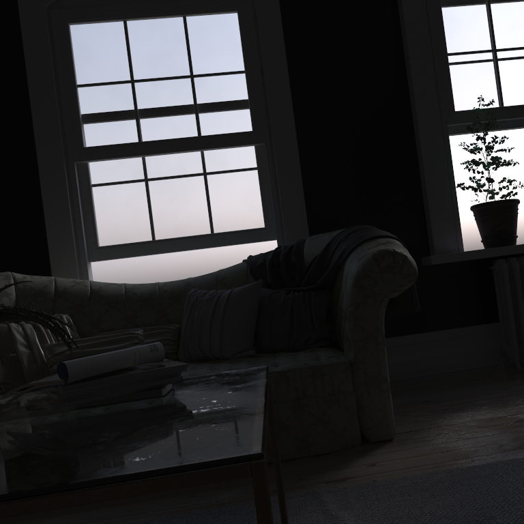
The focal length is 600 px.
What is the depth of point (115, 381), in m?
1.681
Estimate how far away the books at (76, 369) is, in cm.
166.9
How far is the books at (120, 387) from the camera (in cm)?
169.2
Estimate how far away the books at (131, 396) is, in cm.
169.4
